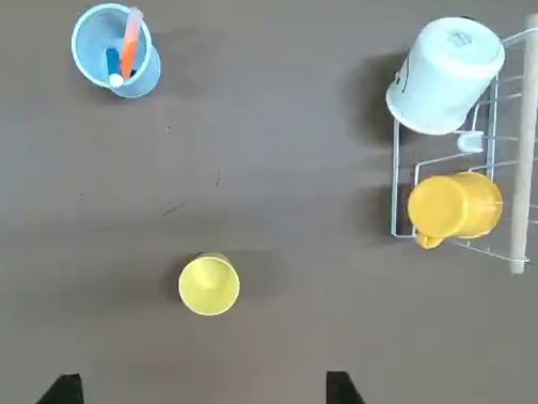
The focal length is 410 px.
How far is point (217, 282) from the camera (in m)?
0.562
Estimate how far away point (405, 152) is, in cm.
56.3
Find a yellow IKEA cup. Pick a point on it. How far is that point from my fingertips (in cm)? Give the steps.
Where the fingertips would meet: at (208, 374), depth: about 15.6 cm
Yellow IKEA cup: at (208, 284), depth: about 56.0 cm
Ahead = object depth - fingertip depth = 56.0 - 15.6 = 40.4 cm
Right of the fingertips: about -2.1 cm
Down from the fingertips: about 2.0 cm
Straight-line distance = sqrt(ahead^2 + right^2 + down^2) = sqrt(40.4^2 + (-2.1)^2 + 2.0^2) = 40.5 cm
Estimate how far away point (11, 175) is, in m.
0.582
